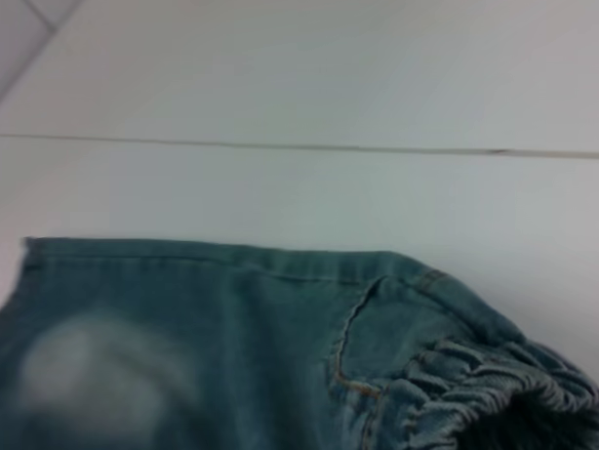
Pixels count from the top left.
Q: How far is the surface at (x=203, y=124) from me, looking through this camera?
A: 56.8cm.
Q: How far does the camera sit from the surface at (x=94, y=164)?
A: 62.9cm.
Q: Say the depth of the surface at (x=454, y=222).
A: 36.2cm.
